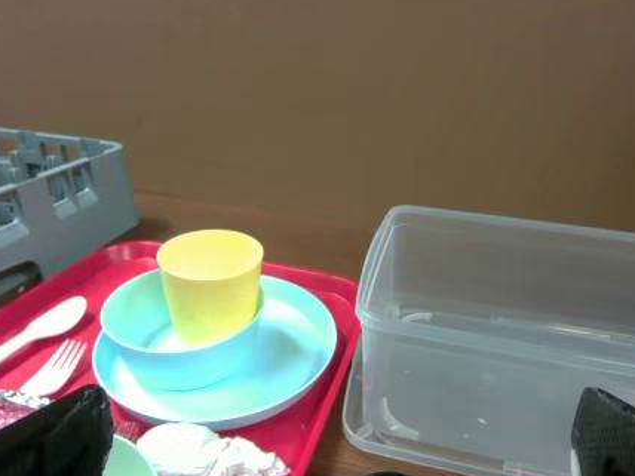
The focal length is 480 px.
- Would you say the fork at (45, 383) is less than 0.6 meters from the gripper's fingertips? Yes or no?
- Yes.
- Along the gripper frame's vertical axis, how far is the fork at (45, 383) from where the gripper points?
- Down: 0.168 meters.
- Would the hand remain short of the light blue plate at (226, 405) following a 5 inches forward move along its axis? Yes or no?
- Yes.
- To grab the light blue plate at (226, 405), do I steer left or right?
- Left.
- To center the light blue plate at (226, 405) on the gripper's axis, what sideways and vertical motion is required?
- Left: 0.082 meters, then down: 0.177 meters.
